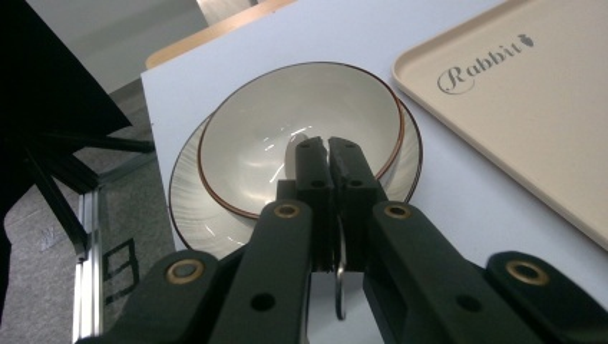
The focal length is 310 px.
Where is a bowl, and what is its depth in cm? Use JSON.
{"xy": [323, 99], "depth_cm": 21.3}
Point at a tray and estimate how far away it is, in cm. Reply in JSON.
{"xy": [508, 75], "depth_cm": 25.8}
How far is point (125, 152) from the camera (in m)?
1.444
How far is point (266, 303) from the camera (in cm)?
5.5
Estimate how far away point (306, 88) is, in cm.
21.2
